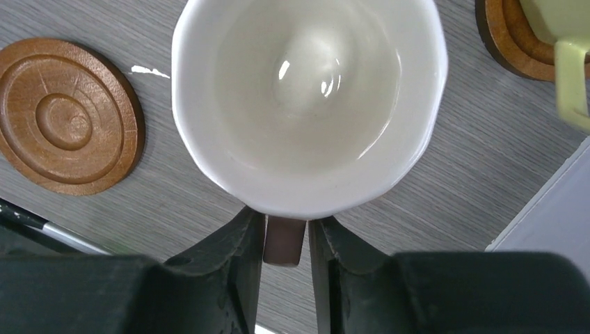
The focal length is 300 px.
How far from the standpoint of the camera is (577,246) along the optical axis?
0.740 feet

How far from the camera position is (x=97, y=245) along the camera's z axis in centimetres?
25.0

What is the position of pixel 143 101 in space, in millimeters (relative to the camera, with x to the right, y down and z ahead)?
(-104, -49, 211)

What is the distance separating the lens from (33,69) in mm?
199

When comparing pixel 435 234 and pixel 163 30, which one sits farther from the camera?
pixel 435 234

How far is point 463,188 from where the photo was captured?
22.0 cm

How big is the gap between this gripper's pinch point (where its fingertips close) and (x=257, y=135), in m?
0.049

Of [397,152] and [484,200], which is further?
[484,200]

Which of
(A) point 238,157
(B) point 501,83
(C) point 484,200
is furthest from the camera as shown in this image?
(C) point 484,200

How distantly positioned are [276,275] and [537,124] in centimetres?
22.1

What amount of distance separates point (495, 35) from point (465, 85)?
32 millimetres

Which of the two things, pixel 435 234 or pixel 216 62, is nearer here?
pixel 216 62

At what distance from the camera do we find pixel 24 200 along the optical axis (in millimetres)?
240

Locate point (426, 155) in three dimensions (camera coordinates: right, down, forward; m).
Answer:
(0.096, -0.011, 0.213)

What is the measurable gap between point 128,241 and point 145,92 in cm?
12.4

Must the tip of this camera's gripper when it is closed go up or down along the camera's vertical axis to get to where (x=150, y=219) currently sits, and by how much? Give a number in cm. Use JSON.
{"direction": "down", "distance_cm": 2.1}

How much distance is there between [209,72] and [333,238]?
0.065m

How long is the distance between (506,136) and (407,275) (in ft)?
0.726

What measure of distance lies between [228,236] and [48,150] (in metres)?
0.201

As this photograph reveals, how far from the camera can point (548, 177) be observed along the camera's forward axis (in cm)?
21.3

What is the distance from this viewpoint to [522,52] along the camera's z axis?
0.179m

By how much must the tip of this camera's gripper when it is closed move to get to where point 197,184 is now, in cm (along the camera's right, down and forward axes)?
(-6.9, -0.7, 8.0)

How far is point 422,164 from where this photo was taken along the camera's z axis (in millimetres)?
216

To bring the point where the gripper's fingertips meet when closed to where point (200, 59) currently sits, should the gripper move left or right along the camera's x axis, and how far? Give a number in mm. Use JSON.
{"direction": "left", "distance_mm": 25}

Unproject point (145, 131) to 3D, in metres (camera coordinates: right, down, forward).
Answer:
(-0.106, -0.028, 0.217)

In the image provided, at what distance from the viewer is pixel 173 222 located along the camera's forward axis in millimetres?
240

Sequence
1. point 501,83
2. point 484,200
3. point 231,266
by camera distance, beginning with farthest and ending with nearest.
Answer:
point 484,200 > point 501,83 > point 231,266
